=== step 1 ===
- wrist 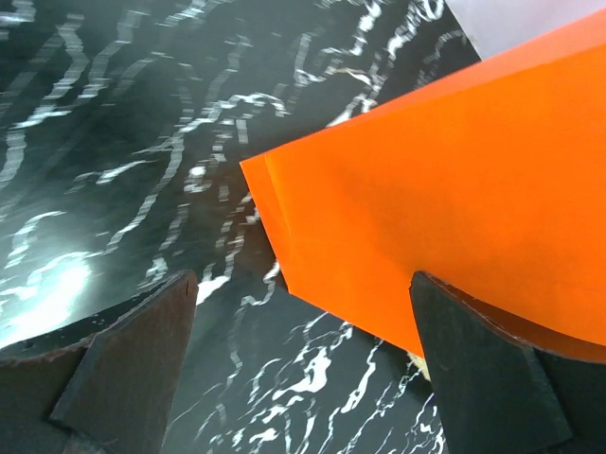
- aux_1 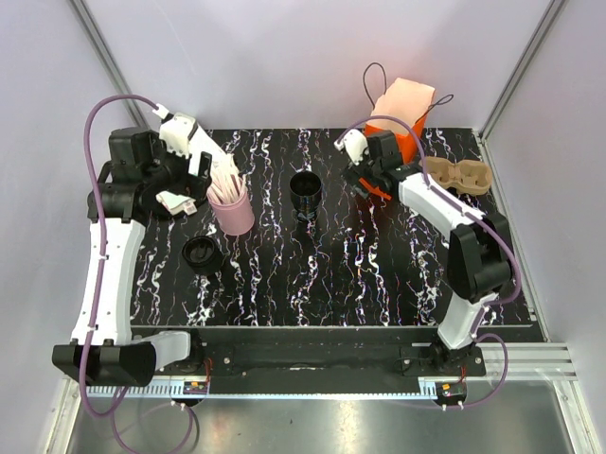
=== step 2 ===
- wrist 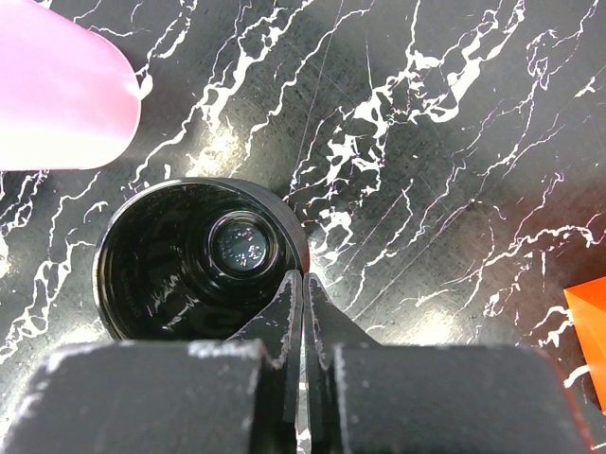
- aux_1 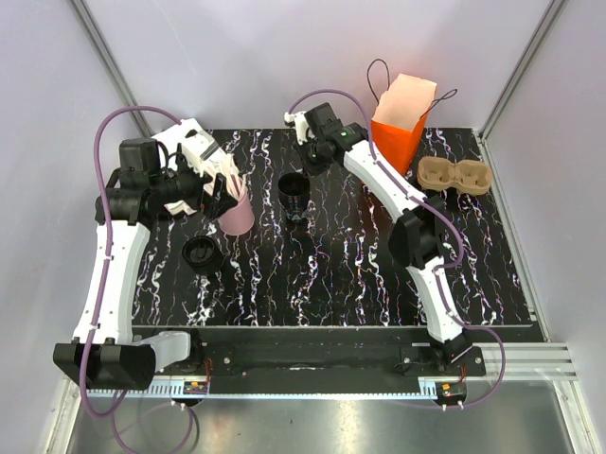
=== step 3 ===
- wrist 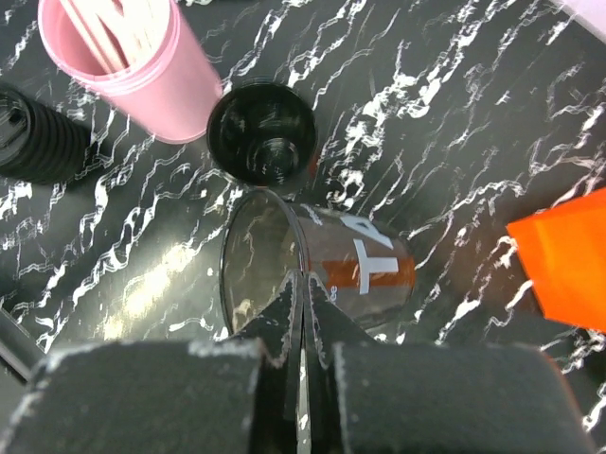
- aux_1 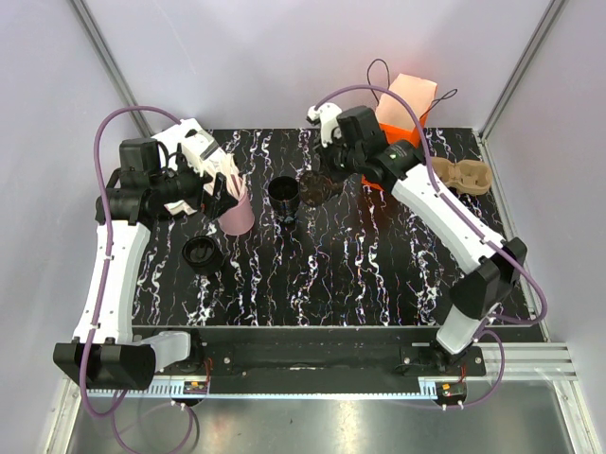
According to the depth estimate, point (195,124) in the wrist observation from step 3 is forty-one centimetres from the camera.
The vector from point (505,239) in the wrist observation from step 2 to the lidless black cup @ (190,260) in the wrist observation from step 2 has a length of twenty-three centimetres.
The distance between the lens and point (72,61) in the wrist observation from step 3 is thirty-one centimetres.
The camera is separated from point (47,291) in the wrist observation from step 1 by twenty-three centimetres.
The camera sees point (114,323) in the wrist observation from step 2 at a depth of sixteen centimetres.
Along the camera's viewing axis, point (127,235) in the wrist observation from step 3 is forty-three centimetres out.
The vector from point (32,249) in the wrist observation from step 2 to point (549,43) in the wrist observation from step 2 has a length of forty-four centimetres.
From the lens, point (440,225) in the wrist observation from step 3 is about forty-two centimetres away.
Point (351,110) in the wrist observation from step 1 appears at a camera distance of thirty-two centimetres.
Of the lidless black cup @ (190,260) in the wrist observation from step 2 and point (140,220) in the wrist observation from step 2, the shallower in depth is point (140,220) in the wrist observation from step 2.
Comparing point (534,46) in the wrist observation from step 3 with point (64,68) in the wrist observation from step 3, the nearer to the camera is point (64,68) in the wrist observation from step 3.
